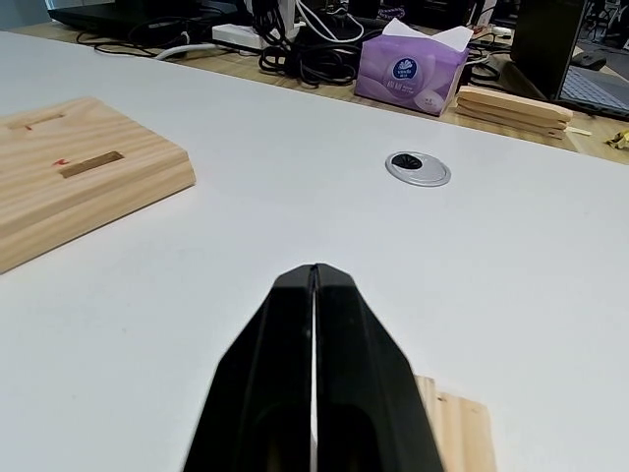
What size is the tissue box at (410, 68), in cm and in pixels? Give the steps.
Real size ≈ 12.2 cm
Endpoints: (362, 56), (457, 81)
Size in pixels = sqrt((457 - 362)^2 + (81 - 56)^2) = 98 px
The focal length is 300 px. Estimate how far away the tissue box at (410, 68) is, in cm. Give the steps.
Depth = focal length * real size / size in pixels = 300 * 12.2 / 98 = 37.3 cm
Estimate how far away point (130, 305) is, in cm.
14.7
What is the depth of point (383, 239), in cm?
19.8
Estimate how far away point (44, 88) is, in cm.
31.4
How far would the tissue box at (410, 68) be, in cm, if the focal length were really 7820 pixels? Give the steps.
Depth = focal length * real size / size in pixels = 7820 * 12.2 / 98 = 973.5 cm
